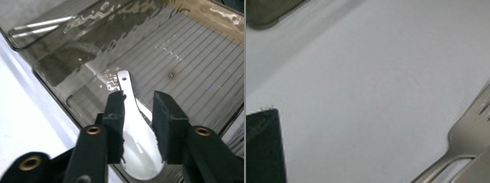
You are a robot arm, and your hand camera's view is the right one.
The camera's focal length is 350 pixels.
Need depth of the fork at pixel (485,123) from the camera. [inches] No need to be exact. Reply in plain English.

Relative to the camera, the fork at pixel (485,123) sits at a depth of 7 in.

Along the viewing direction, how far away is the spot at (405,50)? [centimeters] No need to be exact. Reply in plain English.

In this image, the depth of the spot at (405,50) is roughly 22 cm.

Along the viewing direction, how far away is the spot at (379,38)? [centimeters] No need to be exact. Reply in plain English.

Relative to the camera, the spot at (379,38) sits at a depth of 23 cm.

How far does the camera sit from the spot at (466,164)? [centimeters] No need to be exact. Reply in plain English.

In this image, the depth of the spot at (466,164) is roughly 16 cm.

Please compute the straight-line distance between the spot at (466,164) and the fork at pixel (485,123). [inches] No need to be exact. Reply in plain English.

From the spot at (466,164) to the fork at pixel (485,123) it is 1 in.

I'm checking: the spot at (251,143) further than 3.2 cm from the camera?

yes

